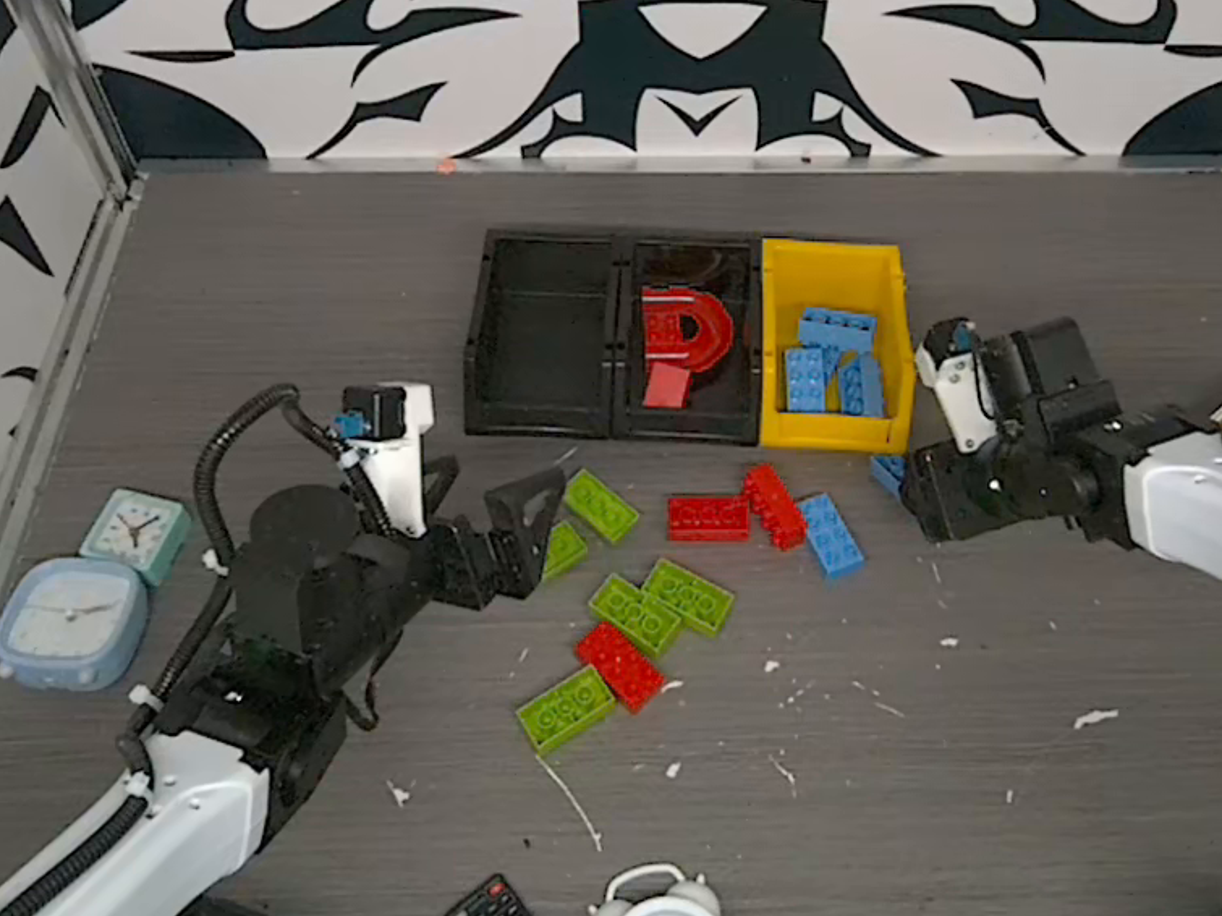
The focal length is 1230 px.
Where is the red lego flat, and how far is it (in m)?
(693, 518), 0.979 m
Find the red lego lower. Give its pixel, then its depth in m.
(635, 680), 0.888 m
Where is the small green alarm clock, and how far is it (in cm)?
(146, 531), 95.7 cm
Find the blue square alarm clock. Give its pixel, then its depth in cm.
(62, 623), 89.8 cm
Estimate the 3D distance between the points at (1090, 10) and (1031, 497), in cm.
59.3
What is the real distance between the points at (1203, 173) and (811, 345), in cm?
52.2
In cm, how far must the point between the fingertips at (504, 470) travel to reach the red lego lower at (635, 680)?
19.1
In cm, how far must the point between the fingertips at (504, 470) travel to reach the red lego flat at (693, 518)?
20.7
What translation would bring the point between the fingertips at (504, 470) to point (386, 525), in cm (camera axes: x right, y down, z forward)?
-6.2, 2.1, -8.7
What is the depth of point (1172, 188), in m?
1.267
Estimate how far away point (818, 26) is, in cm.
117.1
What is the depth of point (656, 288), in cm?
111.2
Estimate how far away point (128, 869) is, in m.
0.514
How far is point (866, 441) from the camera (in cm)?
100.8
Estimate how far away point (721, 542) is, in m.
0.981
